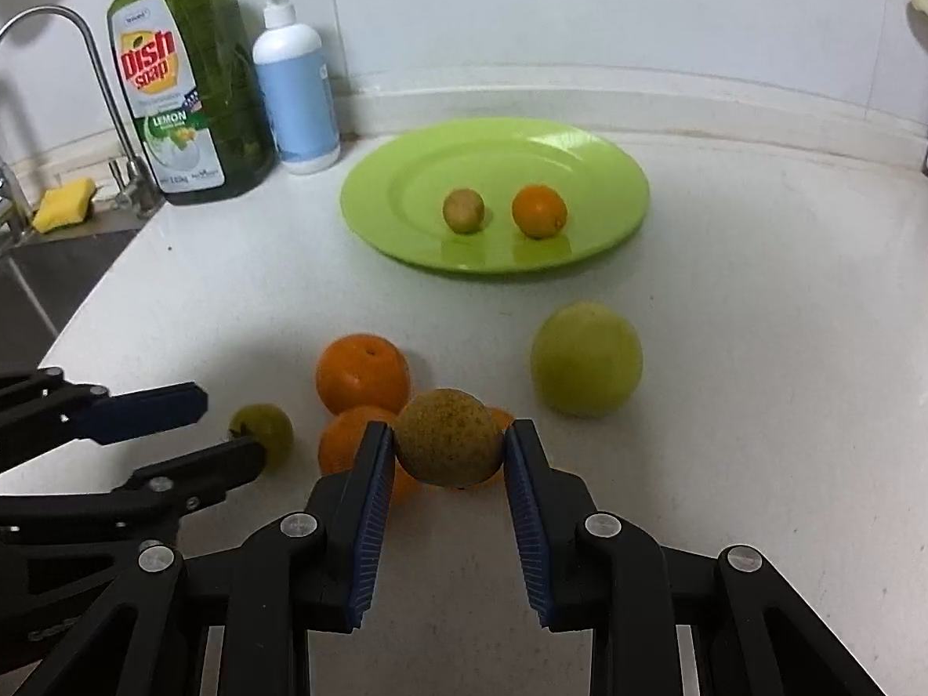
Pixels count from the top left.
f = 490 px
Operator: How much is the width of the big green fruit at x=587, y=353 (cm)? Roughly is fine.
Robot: about 5 cm
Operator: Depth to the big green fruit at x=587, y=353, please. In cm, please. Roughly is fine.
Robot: about 19 cm
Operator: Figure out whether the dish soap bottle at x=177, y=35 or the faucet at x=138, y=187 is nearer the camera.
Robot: the dish soap bottle
